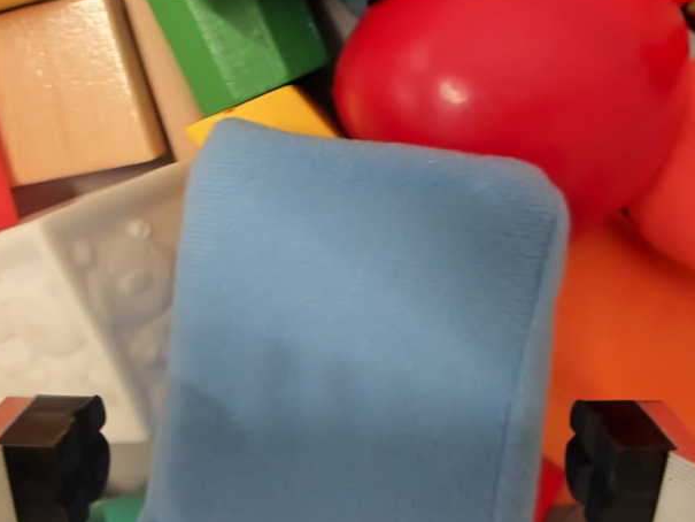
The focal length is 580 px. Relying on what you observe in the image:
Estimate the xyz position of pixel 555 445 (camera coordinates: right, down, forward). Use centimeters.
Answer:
(6.2, 5.5, 17.3)

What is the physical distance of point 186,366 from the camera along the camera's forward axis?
0.118 meters

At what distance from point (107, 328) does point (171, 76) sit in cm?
7.4

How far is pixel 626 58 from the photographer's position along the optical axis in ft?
0.384

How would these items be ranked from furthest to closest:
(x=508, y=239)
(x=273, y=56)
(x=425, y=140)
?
(x=273, y=56)
(x=425, y=140)
(x=508, y=239)

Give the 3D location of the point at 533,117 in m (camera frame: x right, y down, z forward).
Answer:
(0.038, -0.029, 0.118)

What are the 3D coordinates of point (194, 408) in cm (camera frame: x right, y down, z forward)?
(-3.1, 3.0, 11.9)

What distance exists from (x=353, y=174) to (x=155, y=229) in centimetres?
6.7

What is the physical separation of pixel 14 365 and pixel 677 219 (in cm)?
17.3

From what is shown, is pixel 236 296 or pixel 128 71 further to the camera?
pixel 128 71

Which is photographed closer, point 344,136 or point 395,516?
point 395,516

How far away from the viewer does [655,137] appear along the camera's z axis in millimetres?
128

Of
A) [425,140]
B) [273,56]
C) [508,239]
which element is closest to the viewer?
[508,239]

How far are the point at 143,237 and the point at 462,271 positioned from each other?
8.4cm

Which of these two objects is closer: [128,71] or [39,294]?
[39,294]

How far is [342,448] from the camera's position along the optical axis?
11.5 cm

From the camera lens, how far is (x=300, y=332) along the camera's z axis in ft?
0.370

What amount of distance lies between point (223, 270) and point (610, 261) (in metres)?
0.109

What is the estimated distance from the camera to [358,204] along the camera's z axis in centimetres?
10.8

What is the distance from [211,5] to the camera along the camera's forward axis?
142 millimetres

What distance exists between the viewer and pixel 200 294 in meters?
0.116

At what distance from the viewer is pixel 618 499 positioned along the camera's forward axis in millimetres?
91

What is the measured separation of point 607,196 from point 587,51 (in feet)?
0.106
